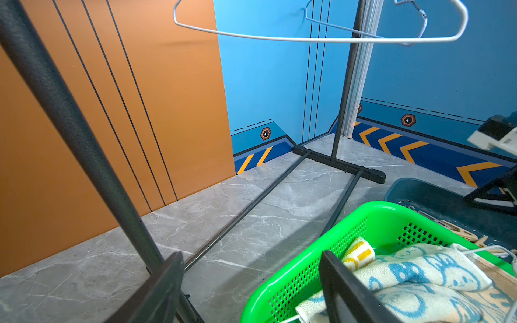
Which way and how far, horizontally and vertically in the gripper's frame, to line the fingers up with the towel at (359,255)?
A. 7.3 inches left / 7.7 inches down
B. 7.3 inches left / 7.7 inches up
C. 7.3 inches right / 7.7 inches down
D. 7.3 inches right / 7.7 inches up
C

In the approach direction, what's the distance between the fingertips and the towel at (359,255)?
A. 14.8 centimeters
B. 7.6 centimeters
A

